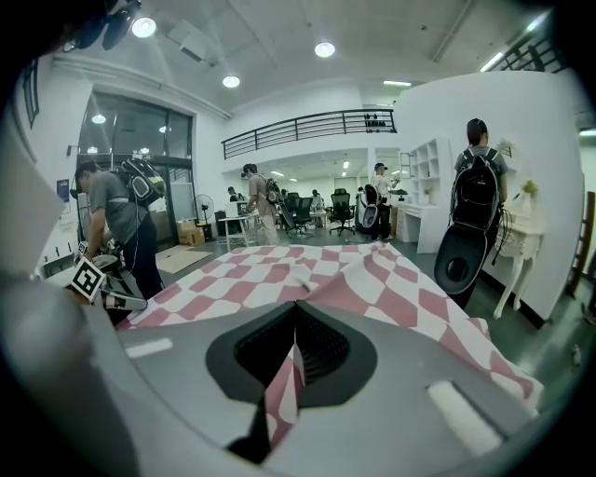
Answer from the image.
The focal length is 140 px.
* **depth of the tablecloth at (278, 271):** 1.4 feet
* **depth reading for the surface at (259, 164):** 15.2 feet
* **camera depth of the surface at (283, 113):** 12.8 feet
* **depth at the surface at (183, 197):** 12.6 feet
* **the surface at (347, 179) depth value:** 22.7 feet
